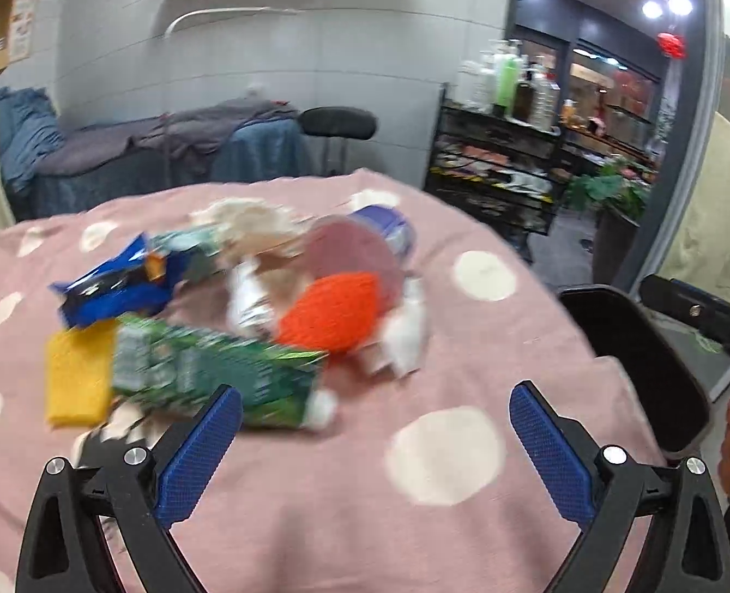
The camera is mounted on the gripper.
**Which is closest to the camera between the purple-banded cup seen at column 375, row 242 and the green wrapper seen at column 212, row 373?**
the green wrapper

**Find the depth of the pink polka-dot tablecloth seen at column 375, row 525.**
13.4 cm

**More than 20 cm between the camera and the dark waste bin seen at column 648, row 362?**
yep

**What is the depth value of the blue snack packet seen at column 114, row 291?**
18.6 cm

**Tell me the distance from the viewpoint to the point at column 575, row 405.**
18.4 cm

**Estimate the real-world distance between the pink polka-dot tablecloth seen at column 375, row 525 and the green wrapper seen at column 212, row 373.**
11.4 cm

